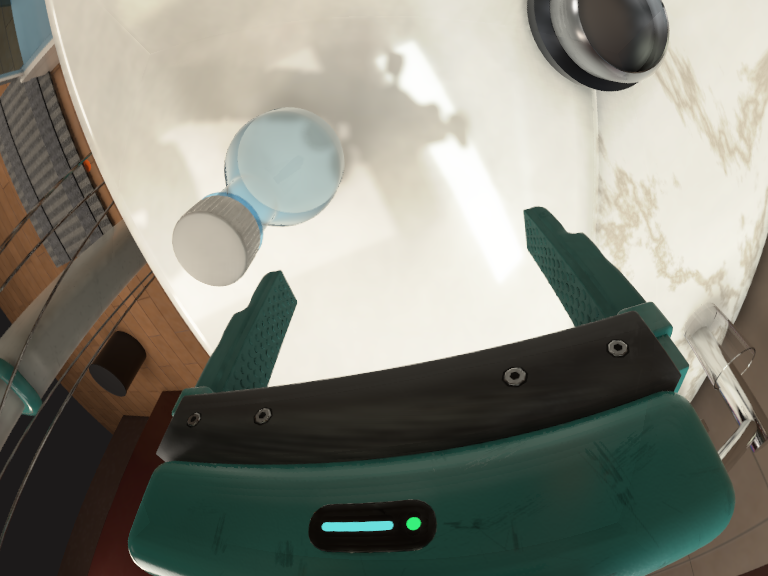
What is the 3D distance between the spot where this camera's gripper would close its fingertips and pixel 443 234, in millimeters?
104

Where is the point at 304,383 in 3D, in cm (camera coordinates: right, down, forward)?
(-1.7, 2.1, 7.1)

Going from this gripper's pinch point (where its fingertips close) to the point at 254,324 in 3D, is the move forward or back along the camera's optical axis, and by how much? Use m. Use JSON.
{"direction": "back", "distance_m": 0.028}

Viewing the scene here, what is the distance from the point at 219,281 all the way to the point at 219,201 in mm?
32

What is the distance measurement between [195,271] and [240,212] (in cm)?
3.1

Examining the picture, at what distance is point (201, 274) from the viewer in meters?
0.126

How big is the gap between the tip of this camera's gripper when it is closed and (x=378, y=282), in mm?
123

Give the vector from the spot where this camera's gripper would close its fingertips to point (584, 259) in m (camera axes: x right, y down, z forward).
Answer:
(0.055, 0.004, -0.056)

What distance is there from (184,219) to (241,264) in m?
0.028

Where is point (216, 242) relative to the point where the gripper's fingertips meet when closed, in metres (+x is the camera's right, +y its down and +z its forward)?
(-0.070, -0.004, -0.034)

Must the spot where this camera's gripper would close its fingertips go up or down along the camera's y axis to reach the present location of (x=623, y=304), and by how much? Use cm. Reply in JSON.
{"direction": "down", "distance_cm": 1.8}

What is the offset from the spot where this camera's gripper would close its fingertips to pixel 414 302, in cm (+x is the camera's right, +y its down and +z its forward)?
(1.7, 2.5, 13.3)

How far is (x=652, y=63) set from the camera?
0.447 ft

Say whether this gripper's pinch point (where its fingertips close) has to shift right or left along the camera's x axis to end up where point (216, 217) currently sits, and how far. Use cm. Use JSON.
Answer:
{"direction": "left", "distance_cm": 6.8}

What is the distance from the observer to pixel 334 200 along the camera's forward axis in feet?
0.766

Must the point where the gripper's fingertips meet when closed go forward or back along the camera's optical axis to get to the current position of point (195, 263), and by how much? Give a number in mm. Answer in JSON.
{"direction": "back", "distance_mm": 29}

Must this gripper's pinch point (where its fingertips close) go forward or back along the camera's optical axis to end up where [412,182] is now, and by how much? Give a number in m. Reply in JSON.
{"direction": "forward", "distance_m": 0.072}

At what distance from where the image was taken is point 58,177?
3.526 ft

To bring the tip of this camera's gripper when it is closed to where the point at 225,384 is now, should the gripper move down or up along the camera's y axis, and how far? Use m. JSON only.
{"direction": "down", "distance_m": 0.044}

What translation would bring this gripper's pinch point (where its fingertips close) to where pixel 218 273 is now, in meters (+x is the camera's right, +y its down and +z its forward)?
(-0.073, 0.008, -0.026)
